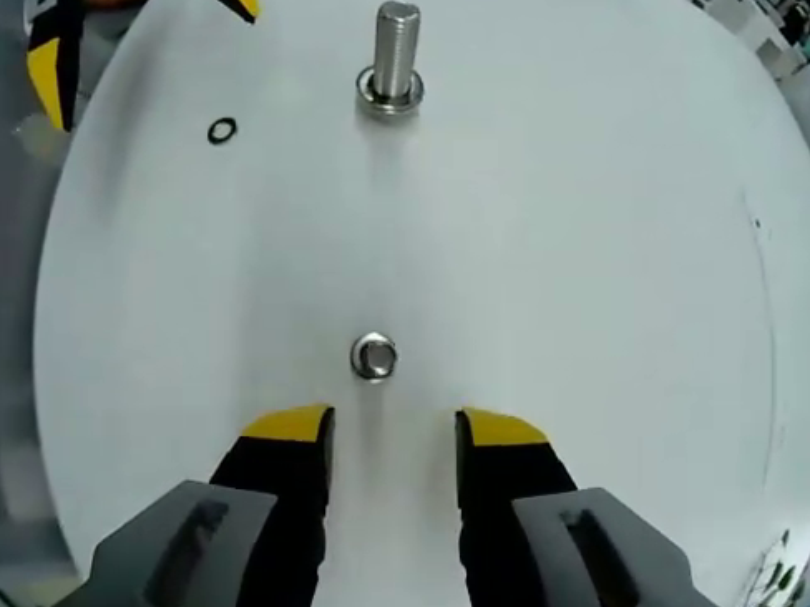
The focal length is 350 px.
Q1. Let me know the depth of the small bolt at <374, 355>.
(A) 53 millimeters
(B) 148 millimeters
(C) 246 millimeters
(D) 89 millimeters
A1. (B) 148 millimeters

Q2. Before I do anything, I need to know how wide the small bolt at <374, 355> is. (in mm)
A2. 20 millimeters

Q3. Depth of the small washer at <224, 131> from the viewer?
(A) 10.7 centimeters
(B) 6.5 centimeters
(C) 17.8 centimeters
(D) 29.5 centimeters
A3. (C) 17.8 centimeters

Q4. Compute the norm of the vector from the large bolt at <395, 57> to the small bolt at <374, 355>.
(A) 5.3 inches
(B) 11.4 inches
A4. (A) 5.3 inches

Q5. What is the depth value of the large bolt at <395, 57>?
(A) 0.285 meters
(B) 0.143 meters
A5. (B) 0.143 meters

